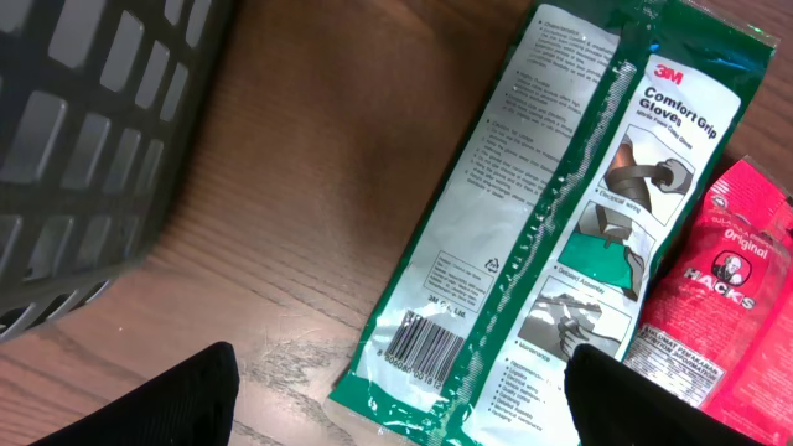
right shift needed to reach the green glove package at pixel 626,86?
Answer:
yes
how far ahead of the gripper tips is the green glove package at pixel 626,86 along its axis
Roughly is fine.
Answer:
around 16 cm
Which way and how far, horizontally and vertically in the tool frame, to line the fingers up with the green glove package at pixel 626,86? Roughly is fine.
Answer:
13 cm right; 5 cm up
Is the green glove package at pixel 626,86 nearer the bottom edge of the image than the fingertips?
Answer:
no
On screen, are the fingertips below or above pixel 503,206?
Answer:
below
